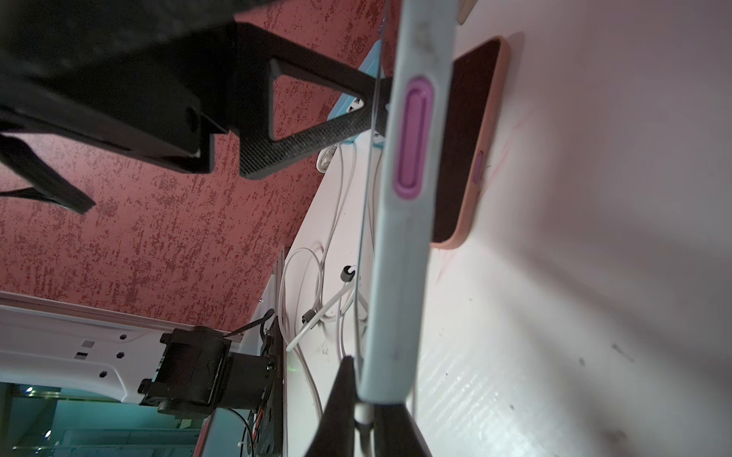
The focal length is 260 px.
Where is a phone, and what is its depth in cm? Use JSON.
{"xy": [481, 67], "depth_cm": 18.3}
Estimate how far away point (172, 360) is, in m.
0.300
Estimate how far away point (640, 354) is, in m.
0.084
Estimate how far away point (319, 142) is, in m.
0.121
